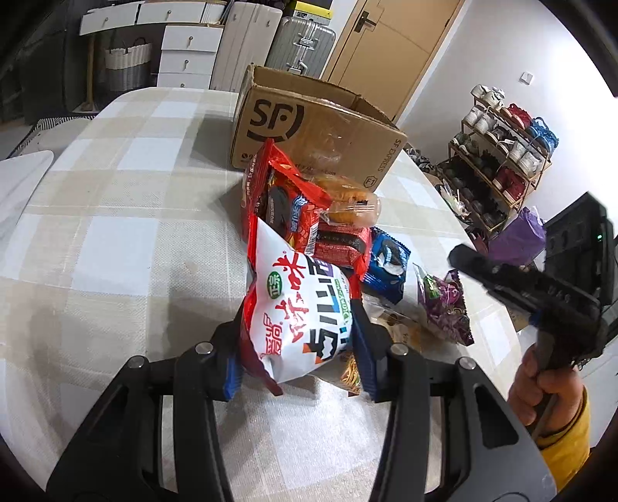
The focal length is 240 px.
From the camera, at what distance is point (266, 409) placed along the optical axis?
0.514ft

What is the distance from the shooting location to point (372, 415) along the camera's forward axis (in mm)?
175

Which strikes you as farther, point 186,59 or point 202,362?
point 186,59

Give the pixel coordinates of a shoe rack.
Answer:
(502, 155)

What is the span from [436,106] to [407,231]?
3025mm

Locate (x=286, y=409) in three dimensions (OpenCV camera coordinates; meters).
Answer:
(-0.013, 0.139, 0.161)

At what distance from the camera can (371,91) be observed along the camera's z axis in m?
2.49

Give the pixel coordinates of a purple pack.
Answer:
(448,305)

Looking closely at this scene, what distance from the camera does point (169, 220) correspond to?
0.23 m

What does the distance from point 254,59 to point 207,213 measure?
1.80 m

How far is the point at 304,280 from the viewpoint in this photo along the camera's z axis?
0.314ft

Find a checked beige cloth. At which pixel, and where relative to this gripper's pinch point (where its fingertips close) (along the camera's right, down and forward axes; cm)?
(116,201), offset (-22.5, -8.5, 8.9)

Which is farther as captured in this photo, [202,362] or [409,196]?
[409,196]

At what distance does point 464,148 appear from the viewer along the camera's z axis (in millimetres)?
1674

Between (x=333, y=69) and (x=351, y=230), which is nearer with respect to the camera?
(x=351, y=230)

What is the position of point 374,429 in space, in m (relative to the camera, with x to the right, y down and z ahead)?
(0.069, 0.178, 0.166)

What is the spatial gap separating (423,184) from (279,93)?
18.59 inches

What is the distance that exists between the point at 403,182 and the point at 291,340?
52.4cm

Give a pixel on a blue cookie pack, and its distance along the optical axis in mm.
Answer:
[386,267], 249 mm

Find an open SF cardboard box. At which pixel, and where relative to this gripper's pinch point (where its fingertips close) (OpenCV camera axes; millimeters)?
[309,128], offset (10, -193, 169)

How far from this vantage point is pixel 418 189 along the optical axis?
52.3 cm

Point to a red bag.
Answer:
[286,201]

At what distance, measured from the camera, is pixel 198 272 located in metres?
0.21
